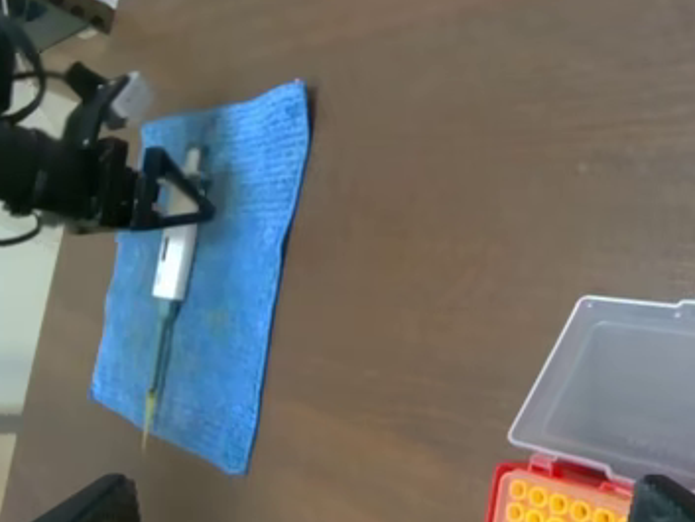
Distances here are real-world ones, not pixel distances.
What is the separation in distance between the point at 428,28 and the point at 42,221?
1.097 feet

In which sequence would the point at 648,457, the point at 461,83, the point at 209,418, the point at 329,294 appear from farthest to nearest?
the point at 209,418 → the point at 329,294 → the point at 461,83 → the point at 648,457

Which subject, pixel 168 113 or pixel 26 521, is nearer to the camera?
pixel 168 113

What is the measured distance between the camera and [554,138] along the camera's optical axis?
1.126ft

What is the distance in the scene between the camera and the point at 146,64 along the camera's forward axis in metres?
0.762

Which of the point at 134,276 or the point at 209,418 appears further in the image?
the point at 134,276

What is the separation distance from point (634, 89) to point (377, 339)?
206 mm

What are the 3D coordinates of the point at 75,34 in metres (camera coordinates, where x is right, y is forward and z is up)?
(-0.458, 1.129, 0.382)

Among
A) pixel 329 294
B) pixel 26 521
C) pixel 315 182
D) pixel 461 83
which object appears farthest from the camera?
pixel 26 521

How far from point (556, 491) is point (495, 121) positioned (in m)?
0.216

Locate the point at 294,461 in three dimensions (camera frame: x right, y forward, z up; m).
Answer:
(-0.036, 0.443, -0.139)

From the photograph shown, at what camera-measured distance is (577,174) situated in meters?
0.328

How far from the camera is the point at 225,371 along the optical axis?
521 mm

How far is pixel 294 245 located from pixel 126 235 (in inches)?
11.55

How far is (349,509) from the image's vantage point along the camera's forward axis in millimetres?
397

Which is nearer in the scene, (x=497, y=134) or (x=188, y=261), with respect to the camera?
(x=497, y=134)

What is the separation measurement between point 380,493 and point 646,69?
274mm

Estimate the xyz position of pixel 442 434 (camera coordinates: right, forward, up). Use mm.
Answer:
(53, 357, -97)

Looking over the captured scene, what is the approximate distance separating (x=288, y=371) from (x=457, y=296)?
157 mm

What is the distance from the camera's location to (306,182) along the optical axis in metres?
0.496

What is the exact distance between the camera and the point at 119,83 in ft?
1.743

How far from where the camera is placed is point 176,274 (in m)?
0.575

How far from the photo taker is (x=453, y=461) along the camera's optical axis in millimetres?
347
